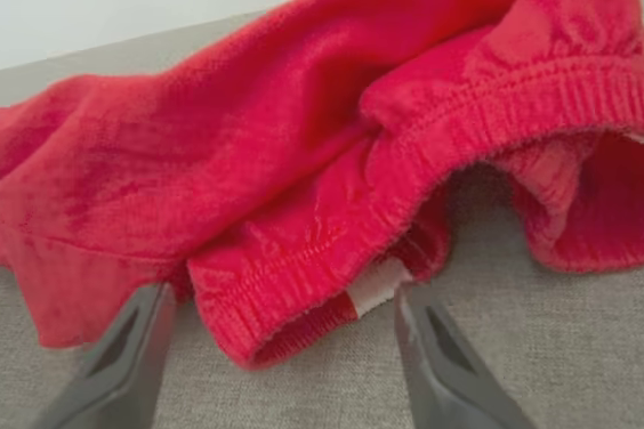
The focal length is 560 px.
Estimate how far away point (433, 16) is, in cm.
13.7
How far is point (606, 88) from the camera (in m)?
0.110
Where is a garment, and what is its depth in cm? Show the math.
Location: (234, 175)
Opposite edges: (262, 18), (344, 322)
Size in pixels = sqrt((344 - 262)^2 + (322 - 18)^2) = 315 px
Actual size ≈ 8.4 cm
Distance = focal length * actual size / size in pixels = 560 * 8.4 / 315 = 14.9 cm
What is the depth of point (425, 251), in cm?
16.1
